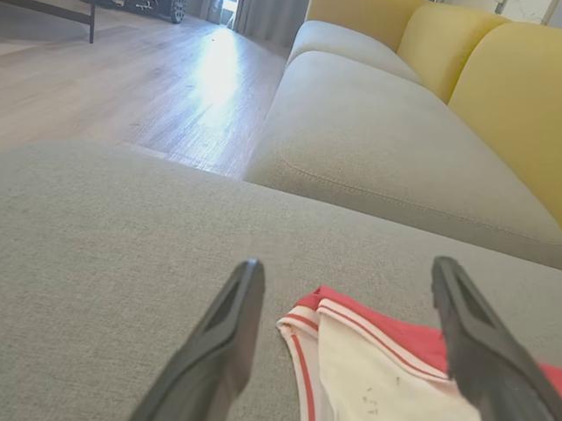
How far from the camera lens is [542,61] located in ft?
3.266

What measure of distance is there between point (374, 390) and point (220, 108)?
1690 mm

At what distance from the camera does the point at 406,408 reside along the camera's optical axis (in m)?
0.212

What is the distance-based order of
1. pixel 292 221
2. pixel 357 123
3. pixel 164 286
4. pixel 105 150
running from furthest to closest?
pixel 357 123 > pixel 105 150 > pixel 292 221 > pixel 164 286

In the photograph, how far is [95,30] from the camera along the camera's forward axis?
2.295 m

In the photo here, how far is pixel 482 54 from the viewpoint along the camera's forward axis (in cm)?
137.1

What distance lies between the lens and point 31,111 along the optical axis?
132.5 centimetres

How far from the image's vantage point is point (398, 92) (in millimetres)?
1203

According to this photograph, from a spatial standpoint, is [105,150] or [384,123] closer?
[105,150]

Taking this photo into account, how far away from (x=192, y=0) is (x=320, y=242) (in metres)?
3.551

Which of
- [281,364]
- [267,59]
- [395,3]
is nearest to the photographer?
[281,364]

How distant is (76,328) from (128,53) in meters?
2.133

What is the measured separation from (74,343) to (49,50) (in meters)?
1.932

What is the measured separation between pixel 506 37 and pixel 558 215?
0.743 m

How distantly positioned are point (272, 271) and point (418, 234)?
0.207m

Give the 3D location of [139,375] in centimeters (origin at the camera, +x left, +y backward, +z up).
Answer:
(7.1, -22.3, -8.4)

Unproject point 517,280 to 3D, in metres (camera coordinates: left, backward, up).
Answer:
(-0.240, -0.402, -0.071)

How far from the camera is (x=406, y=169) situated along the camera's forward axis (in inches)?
26.44

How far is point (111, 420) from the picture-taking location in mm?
201

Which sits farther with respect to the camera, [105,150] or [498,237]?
[498,237]

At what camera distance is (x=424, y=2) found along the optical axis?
2.515 metres

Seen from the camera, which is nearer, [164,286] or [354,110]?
[164,286]

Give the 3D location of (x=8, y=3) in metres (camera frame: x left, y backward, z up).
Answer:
(1.204, -2.089, 0.920)
